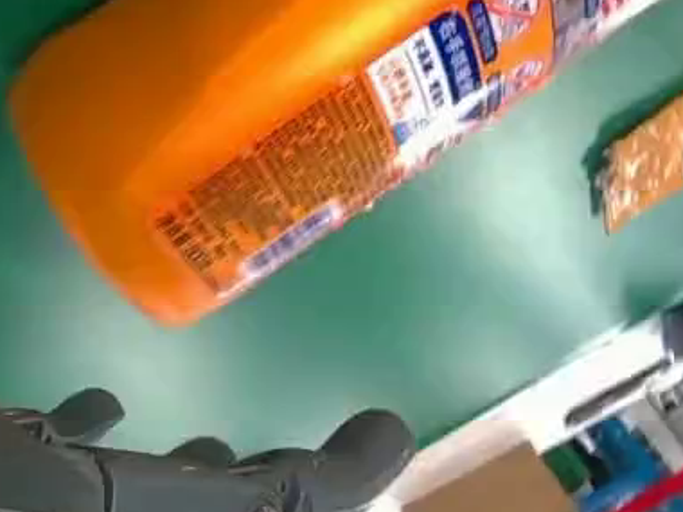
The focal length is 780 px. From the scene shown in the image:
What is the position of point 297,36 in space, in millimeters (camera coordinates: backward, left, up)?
(-171, 10, 48)

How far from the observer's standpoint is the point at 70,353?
34.7cm

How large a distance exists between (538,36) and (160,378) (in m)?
0.29

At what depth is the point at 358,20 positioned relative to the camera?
0.566ft

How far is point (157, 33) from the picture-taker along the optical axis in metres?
0.18

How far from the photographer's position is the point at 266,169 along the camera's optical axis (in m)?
0.18

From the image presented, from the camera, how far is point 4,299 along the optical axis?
0.938 ft

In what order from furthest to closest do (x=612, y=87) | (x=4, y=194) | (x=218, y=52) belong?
1. (x=612, y=87)
2. (x=4, y=194)
3. (x=218, y=52)

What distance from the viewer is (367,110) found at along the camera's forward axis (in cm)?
18.6

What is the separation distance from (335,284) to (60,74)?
258 millimetres

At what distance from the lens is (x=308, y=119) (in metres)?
0.18

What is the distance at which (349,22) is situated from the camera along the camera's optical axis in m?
0.17

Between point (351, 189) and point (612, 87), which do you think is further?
point (612, 87)

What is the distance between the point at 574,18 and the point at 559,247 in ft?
1.18

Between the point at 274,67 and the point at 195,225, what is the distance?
4.1cm

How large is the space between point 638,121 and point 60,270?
320 millimetres

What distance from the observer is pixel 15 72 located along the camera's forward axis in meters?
0.20

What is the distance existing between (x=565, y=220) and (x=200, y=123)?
38.1 centimetres

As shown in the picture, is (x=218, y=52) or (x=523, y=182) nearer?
(x=218, y=52)

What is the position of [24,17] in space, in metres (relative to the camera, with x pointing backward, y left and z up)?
(-0.191, 0.083, 0.063)

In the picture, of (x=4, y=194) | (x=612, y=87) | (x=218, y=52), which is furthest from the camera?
(x=612, y=87)

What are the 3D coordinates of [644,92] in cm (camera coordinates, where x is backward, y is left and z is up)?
(-42.3, -15.1, 8.3)
